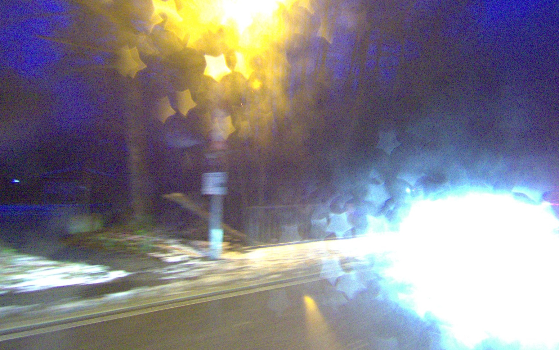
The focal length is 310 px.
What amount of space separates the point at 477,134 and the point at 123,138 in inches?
623

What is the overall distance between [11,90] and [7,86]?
372 mm

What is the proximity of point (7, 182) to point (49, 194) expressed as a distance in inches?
142

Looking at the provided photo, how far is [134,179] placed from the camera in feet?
30.1

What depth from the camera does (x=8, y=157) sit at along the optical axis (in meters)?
49.4

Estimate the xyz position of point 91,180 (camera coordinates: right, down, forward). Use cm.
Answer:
(-2004, 54, 3309)

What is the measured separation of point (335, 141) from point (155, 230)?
18.7 m

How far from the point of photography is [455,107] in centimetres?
1540

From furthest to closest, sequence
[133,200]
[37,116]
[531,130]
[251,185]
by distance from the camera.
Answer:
[531,130] → [251,185] → [37,116] → [133,200]

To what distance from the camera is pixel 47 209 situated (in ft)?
60.3

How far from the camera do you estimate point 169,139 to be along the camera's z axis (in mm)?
22797

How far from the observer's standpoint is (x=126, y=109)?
29.2ft

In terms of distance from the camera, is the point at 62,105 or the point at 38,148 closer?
the point at 62,105

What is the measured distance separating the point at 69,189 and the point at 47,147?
53.8 ft

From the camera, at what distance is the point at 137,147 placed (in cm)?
910

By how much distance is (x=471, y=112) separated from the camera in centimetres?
2860

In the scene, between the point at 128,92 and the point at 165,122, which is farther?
the point at 165,122

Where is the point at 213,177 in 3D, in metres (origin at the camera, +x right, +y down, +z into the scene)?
(-1.30, 0.05, 6.08)

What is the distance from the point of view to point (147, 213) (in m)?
9.46

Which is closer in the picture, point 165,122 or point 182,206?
point 182,206

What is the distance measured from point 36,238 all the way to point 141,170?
3163 mm

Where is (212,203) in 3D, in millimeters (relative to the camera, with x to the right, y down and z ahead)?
(-1318, 550, 6071)

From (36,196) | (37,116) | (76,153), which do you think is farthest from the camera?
(76,153)
